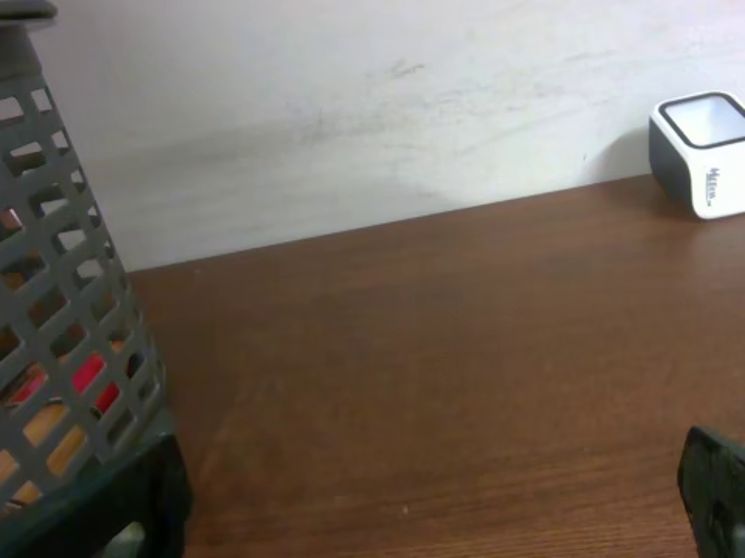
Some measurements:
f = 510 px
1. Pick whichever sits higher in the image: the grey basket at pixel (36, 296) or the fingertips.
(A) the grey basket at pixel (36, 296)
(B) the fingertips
(A)
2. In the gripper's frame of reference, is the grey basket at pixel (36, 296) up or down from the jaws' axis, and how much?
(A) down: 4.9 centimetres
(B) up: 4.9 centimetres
(A)
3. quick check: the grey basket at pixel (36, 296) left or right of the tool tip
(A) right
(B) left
(B)
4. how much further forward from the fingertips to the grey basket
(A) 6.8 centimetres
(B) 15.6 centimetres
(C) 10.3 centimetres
(B)
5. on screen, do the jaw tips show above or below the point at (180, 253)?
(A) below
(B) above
(A)
